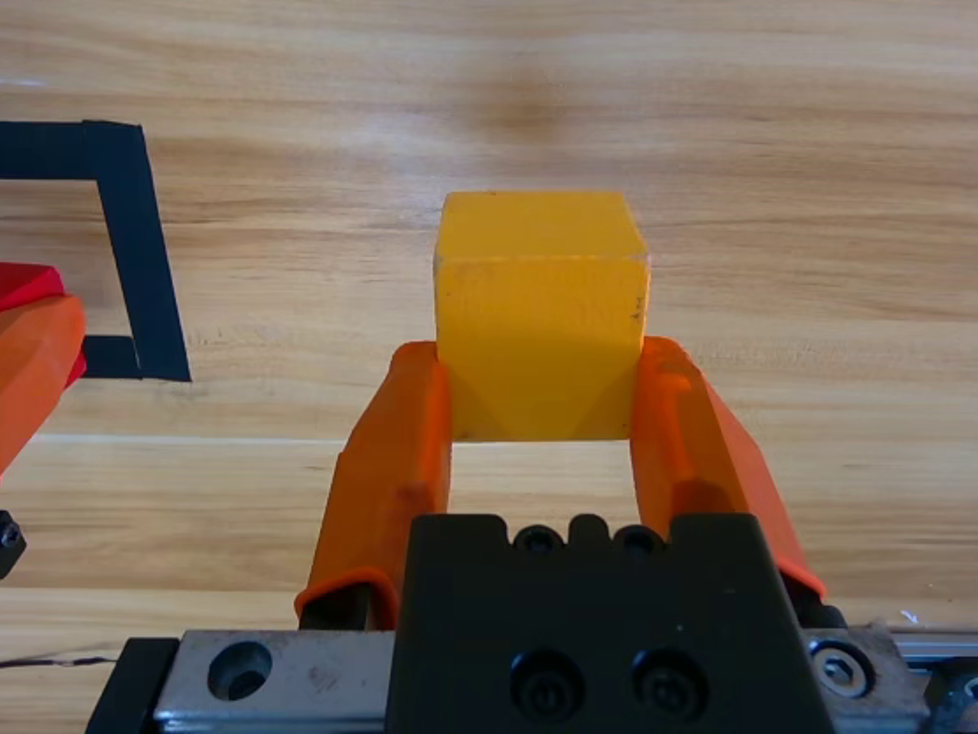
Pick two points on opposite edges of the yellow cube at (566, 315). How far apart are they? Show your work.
Real span: about 3.8 cm
Edge pixels: (437, 315), (644, 315)
Span in the image = 644 - 437 = 207 px
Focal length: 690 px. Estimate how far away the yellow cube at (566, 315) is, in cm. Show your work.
Depth = focal length * real span / span in the image = 690 * 3.8 / 207 = 12.7 cm
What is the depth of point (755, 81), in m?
0.23
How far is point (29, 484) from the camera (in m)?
0.30
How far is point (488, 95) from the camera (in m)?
0.23
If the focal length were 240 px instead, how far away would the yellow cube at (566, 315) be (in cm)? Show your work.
Depth = focal length * real span / span in the image = 240 * 3.8 / 207 = 4.4 cm
